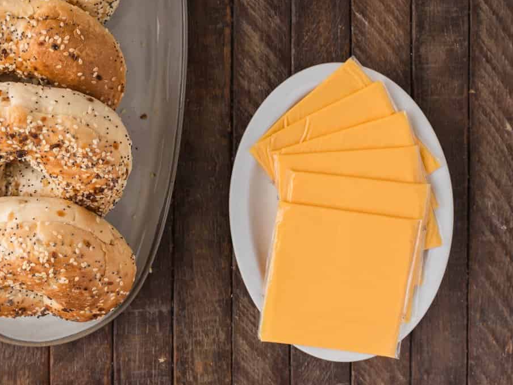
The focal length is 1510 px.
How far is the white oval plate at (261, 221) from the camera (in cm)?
86.8
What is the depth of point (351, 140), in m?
0.85
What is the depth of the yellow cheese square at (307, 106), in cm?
86.7
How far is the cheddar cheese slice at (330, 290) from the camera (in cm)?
85.1
